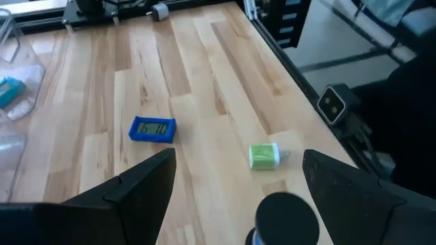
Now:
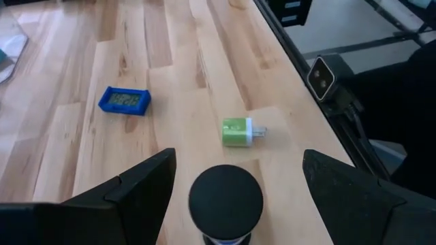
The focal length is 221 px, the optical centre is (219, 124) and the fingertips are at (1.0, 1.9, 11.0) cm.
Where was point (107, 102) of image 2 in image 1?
[136, 131]
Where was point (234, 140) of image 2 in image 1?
[262, 164]
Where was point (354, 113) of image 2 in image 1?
[364, 135]
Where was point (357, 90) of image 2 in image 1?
[364, 114]
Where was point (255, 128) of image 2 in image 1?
[280, 153]
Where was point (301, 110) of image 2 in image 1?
[314, 132]
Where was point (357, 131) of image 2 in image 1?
[367, 149]
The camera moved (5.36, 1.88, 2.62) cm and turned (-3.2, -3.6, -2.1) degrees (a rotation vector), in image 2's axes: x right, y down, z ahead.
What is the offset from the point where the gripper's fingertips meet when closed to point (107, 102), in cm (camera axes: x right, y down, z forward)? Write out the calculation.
In image 1: (136, 131)
Lens distortion: small
With the camera's turn undone = (136, 131) rotated by (3.2, 3.6, 2.1) degrees = (152, 116)
Parallax in x = 152 - 107 = 45 px
Pixels from centre = 152 - 219 = -67 px
Depth = (focal length × move right - pixels from centre × move ahead) / parallax = (221 × 5.36 - (-67) × 2.62) / 45 = (1184.56 - (-175.54)) / 45 = 1360.1 / 45 = 30.2 cm
Right of the camera = (x - centre x) × depth / focal length = (107 - 219) × 30.2 / 221 = -15.3 cm
Down from the camera = (y - centre y) × depth / focal length = (102 - 124) × 30.2 / 221 = -3.0 cm
From the fingertips = (right, down, depth) - fingertips = (-15.3, -3.0, 30.2) - (1.0, 1.9, 11.0) = (-16.3, -4.9, 19.2) cm
Between the fingers? no
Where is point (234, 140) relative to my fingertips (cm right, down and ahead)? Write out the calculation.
In image 1: (262, 164)
Lens distortion: small
With the camera's turn undone = (262, 164) rotated by (3.2, 3.6, 2.1) degrees = (275, 154)
Parallax in x = 275 - 234 = 41 px
Pixels from centre = 275 - 219 = 56 px
Depth = (focal length × move right - pixels from centre × move ahead) / parallax = (221 × 5.36 - 56 × 2.62) / 41 = (1184.56 - 146.72) / 41 = 1037.84 / 41 = 25.3 cm
Right of the camera = (x - centre x) × depth / focal length = (234 - 219) × 25.3 / 221 = 1.7 cm
Down from the camera = (y - centre y) × depth / focal length = (140 - 124) × 25.3 / 221 = 1.8 cm
From the fingertips = (right, down, depth) - fingertips = (1.7, 1.8, 25.3) - (1.0, 1.9, 11.0) = (0.7, -0.1, 14.3) cm
Between the fingers? no
